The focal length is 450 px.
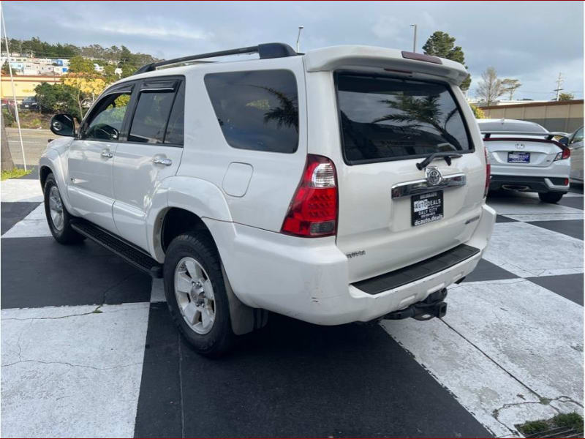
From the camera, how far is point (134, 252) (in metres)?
3.76

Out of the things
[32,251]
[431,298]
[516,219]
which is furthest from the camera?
[516,219]

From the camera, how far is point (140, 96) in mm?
3641

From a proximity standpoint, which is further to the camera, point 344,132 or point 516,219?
point 516,219

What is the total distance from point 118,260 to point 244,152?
2.93 metres

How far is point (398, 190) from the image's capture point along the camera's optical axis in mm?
2486

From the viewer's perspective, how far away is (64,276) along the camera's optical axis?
430 centimetres

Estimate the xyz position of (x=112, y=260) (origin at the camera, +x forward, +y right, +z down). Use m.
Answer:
(4.82, -1.92, 0.44)

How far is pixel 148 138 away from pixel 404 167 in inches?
76.7

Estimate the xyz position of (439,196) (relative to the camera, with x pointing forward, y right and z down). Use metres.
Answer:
(2.78, 0.91, -0.14)

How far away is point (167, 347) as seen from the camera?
3088 millimetres

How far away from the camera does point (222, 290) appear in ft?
8.72

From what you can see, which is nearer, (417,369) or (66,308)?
(417,369)

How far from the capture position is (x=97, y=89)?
35.3 metres

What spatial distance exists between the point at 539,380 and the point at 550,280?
1999 millimetres

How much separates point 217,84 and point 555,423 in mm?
2752

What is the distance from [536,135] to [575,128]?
23.4 meters

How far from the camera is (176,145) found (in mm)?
3062

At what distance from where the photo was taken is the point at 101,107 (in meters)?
4.34

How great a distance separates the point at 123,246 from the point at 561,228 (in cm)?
604

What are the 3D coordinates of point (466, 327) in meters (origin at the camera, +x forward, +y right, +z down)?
(3.50, 1.35, 0.84)

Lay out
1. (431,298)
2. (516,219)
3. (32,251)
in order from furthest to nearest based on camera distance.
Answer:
(516,219) > (32,251) > (431,298)

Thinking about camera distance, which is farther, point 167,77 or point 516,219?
point 516,219
